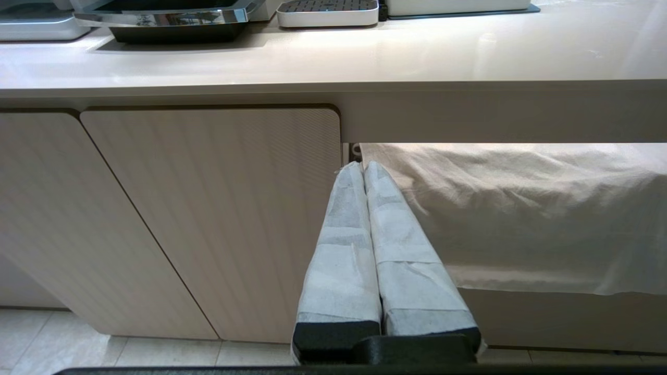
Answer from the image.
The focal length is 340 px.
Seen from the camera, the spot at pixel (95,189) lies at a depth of sixty-four centimetres.
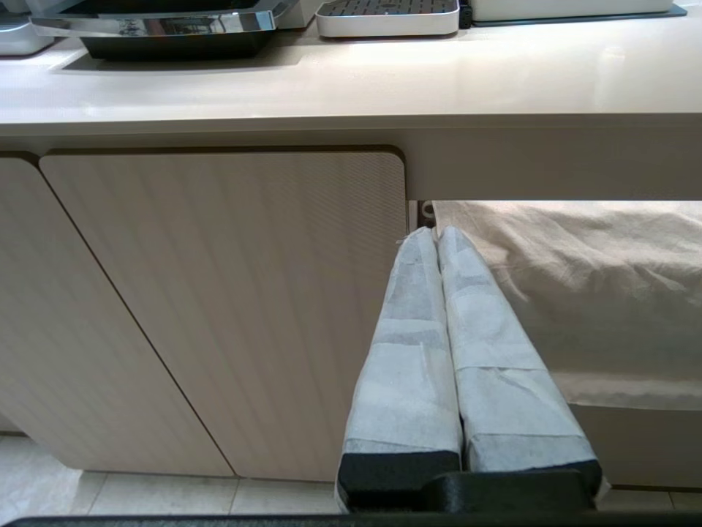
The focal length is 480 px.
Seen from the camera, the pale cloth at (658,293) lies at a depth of seventy-two centimetres.
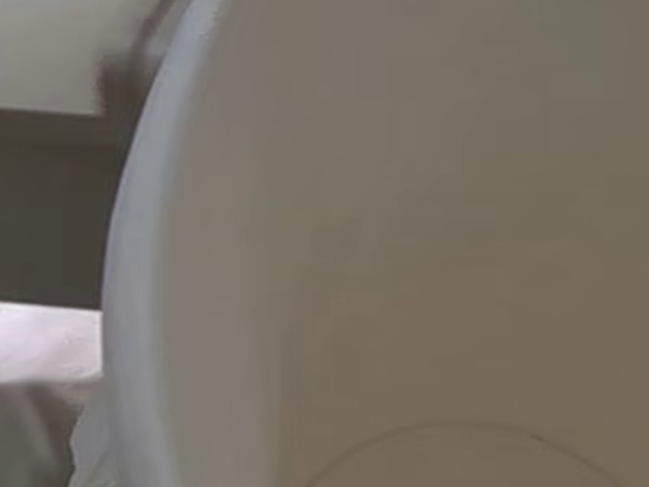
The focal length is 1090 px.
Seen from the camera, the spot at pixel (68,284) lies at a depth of fifty centimetres.
